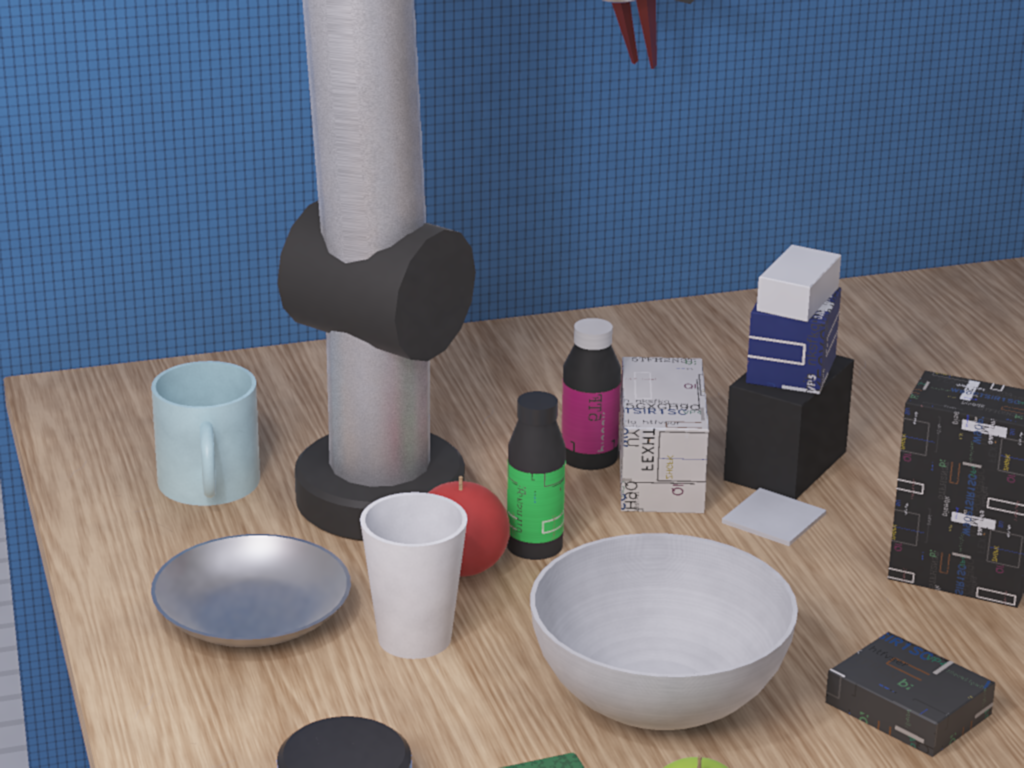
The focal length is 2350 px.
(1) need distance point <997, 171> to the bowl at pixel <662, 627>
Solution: Straight line: 0.76 m.
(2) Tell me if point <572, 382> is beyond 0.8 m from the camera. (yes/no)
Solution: Yes.
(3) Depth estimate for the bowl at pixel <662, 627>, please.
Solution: 1.65 m from the camera.
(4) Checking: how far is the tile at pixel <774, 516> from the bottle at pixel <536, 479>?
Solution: Close to 0.21 m.
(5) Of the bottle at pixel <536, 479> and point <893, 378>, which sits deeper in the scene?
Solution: That would be point <893, 378>.
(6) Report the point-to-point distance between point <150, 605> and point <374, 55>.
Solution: Roughly 0.43 m.
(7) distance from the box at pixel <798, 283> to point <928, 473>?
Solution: approx 0.19 m
